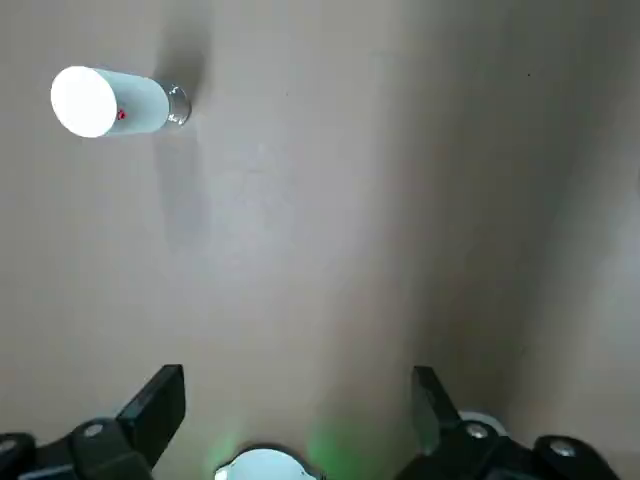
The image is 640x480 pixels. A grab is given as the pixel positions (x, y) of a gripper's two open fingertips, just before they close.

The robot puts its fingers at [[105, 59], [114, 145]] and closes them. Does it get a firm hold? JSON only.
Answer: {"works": true}

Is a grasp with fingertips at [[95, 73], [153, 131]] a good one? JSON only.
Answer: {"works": false, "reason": "finger_hits_object"}

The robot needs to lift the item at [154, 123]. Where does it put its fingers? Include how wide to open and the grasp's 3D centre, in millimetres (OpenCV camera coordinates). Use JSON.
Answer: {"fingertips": [[97, 58], [108, 145]], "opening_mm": 78, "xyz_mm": [-206, -134, 364]}

